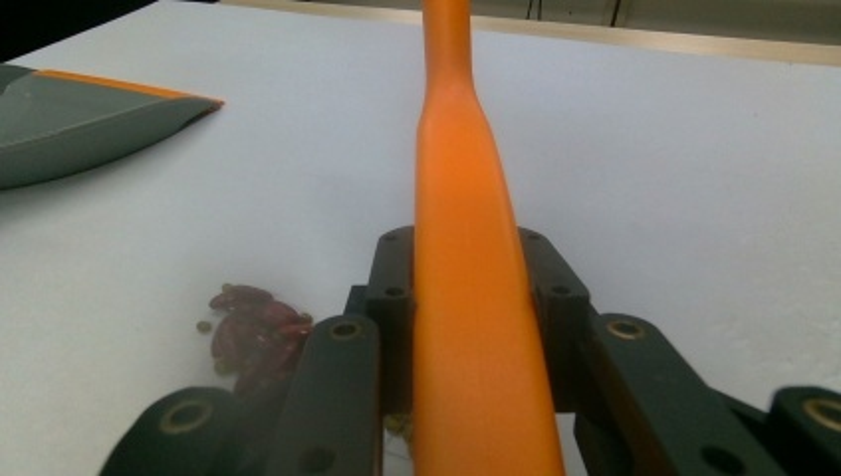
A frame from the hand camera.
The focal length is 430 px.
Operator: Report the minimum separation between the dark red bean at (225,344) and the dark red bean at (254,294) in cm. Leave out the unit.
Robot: 0.9
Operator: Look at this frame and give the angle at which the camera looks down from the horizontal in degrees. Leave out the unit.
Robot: 44
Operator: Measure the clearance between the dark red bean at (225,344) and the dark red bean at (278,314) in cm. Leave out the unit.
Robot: 0.9
